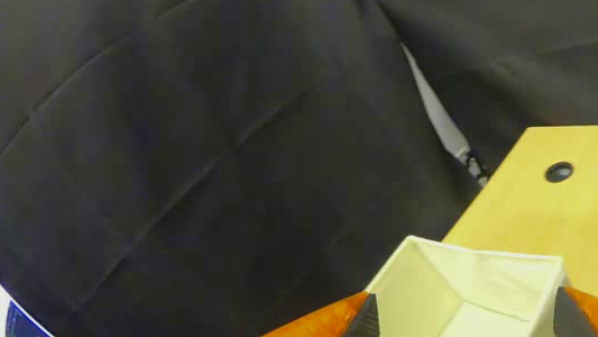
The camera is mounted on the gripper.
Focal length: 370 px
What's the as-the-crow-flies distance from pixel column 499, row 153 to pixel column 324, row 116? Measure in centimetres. 52.1 centimetres.
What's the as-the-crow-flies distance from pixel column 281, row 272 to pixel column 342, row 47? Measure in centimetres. 62.5 centimetres.
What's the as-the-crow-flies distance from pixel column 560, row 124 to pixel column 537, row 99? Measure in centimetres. 8.4 centimetres.
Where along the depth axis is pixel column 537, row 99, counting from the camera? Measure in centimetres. 64.9 centimetres.
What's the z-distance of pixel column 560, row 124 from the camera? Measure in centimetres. 64.1 centimetres.
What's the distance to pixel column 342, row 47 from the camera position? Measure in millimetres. 849 millimetres.
